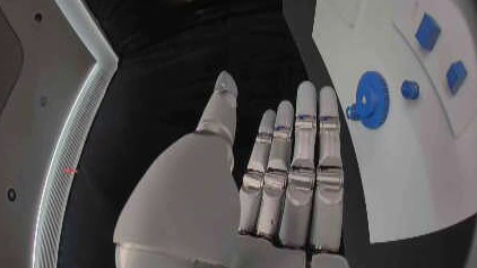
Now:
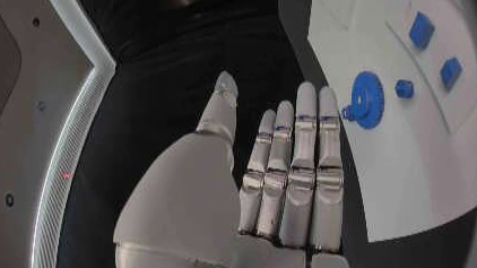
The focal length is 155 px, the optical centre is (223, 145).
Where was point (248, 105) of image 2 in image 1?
[253, 102]
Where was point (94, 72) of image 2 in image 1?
[96, 68]
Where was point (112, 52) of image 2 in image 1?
[114, 47]
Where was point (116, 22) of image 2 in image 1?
[119, 17]
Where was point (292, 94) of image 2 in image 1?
[293, 93]
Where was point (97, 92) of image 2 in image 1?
[99, 87]
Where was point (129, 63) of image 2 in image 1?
[131, 59]
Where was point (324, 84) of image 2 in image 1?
[327, 83]
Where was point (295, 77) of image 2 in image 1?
[298, 75]
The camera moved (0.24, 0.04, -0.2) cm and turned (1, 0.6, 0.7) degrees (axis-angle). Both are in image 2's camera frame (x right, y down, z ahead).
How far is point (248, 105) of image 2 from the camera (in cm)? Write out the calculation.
Same point in image 1: (253, 102)
Lens distortion: too large to triangulate
Estimated depth ~ 78.7 cm
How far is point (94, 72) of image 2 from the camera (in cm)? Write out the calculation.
Same point in image 1: (96, 68)
Lens distortion: too large to triangulate
Estimated depth ~ 133.5 cm
